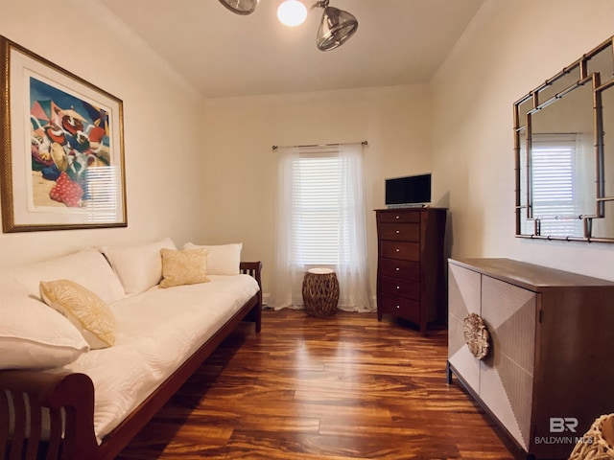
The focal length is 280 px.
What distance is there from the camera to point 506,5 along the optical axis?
1903mm

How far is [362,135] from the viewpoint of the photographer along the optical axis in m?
3.46

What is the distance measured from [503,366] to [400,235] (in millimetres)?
1623

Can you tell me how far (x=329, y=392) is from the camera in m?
1.80

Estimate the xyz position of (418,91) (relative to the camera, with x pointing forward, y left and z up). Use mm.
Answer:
(3355, -1352, 1677)

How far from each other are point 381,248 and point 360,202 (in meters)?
0.68

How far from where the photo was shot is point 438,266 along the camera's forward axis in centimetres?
278

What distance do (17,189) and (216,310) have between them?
133 cm

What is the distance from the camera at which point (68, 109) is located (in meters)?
1.89

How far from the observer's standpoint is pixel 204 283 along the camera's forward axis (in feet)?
7.89

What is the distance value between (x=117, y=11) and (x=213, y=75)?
1.03 m

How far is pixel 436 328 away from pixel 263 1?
326 centimetres

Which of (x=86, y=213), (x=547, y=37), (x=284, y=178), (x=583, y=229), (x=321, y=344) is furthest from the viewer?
(x=284, y=178)

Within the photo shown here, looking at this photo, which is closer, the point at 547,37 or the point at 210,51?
the point at 547,37

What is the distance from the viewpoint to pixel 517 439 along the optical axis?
1.20m

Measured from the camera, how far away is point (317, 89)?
3.42 meters

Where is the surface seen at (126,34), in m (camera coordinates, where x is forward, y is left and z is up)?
(2.34, 1.53, 1.66)

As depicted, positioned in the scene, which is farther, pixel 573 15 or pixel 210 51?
pixel 210 51

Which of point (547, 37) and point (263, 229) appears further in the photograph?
point (263, 229)

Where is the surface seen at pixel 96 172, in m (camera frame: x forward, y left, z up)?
(2.11, 1.60, 0.43)

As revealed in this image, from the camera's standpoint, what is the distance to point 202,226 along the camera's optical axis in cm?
372

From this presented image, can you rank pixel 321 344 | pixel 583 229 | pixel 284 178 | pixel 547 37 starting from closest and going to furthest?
1. pixel 583 229
2. pixel 547 37
3. pixel 321 344
4. pixel 284 178

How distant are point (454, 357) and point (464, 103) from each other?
7.08ft
